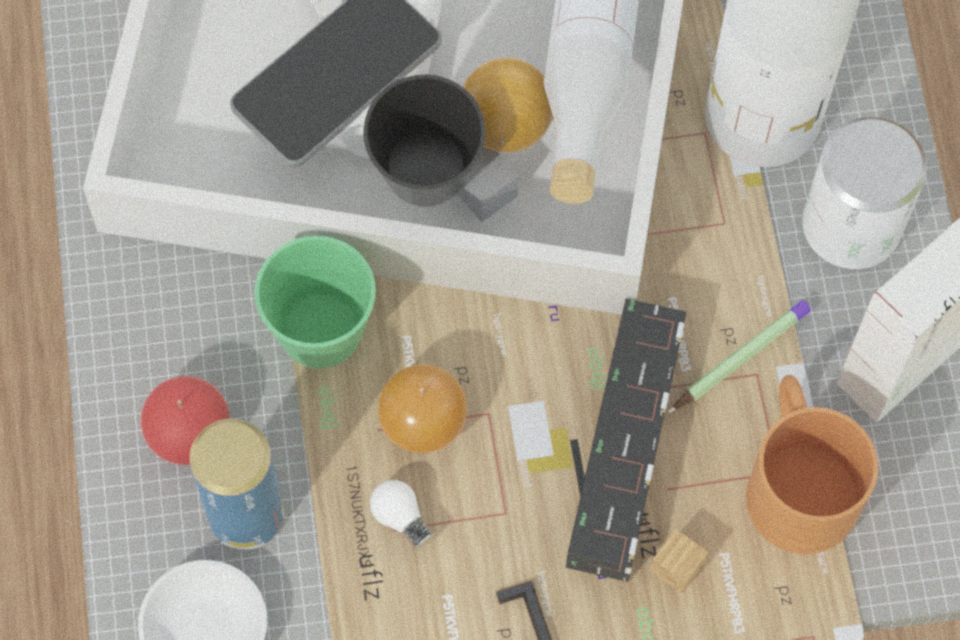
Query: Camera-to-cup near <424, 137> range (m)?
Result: 1.75 m
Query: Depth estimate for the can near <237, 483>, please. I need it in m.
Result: 1.57 m
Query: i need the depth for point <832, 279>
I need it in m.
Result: 1.77 m
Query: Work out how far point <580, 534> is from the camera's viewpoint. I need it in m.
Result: 1.65 m
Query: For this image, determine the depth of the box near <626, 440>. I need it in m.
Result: 1.68 m
